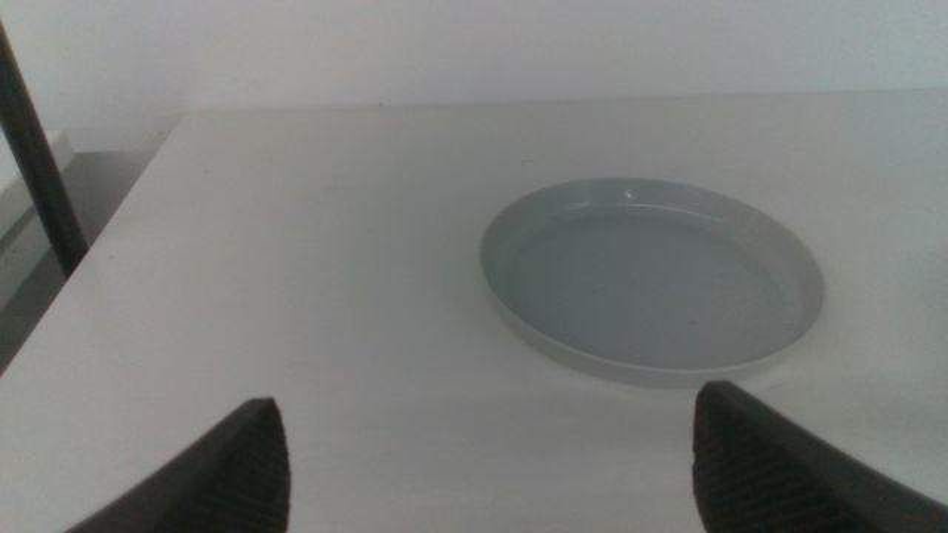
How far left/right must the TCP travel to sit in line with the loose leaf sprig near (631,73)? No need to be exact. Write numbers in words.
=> Can't see any loose leaf sprig
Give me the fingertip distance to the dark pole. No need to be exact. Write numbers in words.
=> Fifteen inches
